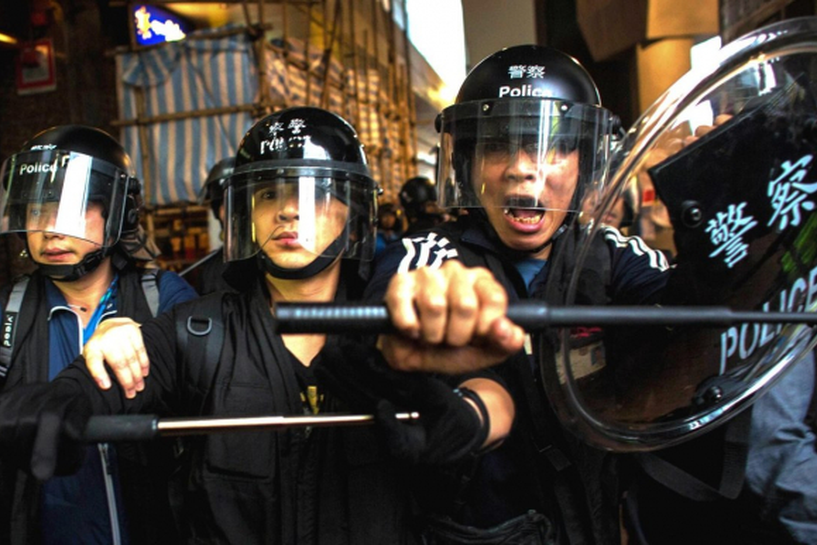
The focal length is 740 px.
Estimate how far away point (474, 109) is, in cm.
128.7
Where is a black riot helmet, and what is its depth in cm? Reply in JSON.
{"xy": [524, 144], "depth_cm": 123.7}
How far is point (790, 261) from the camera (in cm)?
97.1
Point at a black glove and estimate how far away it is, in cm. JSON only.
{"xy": [407, 394], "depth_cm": 84.3}
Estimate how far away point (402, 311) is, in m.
0.722
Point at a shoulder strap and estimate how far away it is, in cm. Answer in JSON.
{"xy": [201, 339], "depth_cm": 118.0}
